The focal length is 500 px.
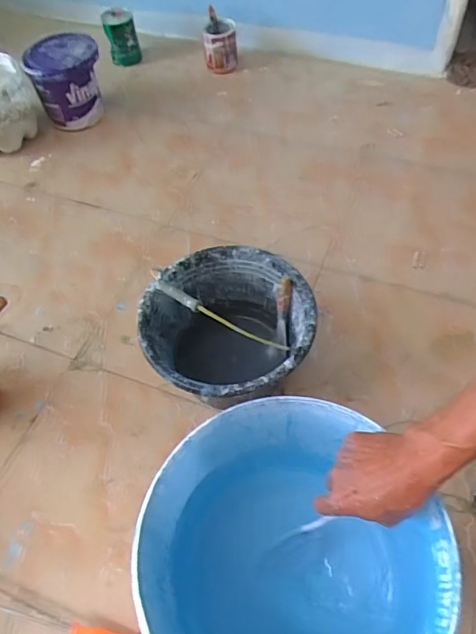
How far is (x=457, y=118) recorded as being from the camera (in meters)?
1.39

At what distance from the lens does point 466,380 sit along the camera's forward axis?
0.95 m

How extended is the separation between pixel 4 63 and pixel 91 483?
1.19 metres

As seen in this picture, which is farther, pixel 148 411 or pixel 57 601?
pixel 148 411

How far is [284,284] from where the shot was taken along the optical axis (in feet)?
2.88

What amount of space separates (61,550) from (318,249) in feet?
2.58

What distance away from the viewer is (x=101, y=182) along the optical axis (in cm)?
131.3

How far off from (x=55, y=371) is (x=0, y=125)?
75.7 cm

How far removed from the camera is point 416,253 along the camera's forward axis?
113.8cm

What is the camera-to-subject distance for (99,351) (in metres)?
1.03

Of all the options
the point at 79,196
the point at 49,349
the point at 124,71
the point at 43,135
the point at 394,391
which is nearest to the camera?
the point at 394,391

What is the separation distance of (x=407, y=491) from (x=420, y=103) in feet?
4.30

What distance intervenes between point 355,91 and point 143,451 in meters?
1.19

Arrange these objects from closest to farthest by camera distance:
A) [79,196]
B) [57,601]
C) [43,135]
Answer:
[57,601], [79,196], [43,135]

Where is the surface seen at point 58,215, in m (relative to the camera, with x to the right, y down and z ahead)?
(-0.450, -0.255, 1.251)

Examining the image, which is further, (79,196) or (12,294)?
(79,196)

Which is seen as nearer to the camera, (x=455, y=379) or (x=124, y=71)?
(x=455, y=379)

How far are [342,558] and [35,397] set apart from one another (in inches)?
25.12

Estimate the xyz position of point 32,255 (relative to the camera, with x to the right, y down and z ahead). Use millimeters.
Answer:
(-490, -147, 1188)

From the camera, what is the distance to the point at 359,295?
3.468 feet

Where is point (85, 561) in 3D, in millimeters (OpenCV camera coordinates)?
(-250, 401, 818)

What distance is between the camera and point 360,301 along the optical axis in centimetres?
104.9

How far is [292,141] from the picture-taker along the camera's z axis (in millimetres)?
1325
